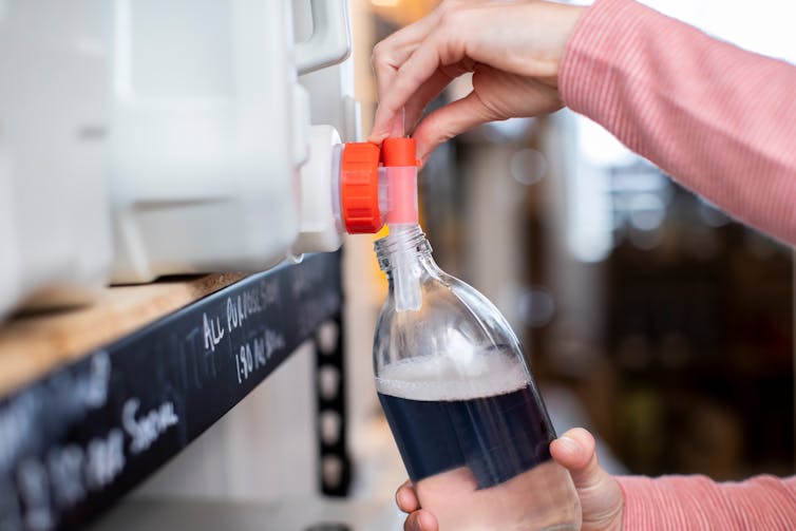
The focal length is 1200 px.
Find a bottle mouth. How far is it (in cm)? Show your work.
Location: (400, 244)
Edge pixels: (376, 254), (424, 234)
Span in the image = √((424 − 376)² + (254 − 234)²) = 52 px
Actual span ≈ 3.0 cm
Distance from the camera = focal length × actual span / span in the image = 1200 × 3.0 / 52 = 69.2 cm
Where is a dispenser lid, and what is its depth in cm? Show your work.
Location: (360, 188)
Edge pixels: (358, 143), (362, 233)
Span in the image = √((362 − 358)² + (233 − 143)²) = 90 px
Actual span ≈ 4.6 cm
Distance from the camera = focal length × actual span / span in the image = 1200 × 4.6 / 90 = 61.3 cm
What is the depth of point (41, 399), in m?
0.439
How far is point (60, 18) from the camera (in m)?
0.480
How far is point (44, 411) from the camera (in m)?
0.440
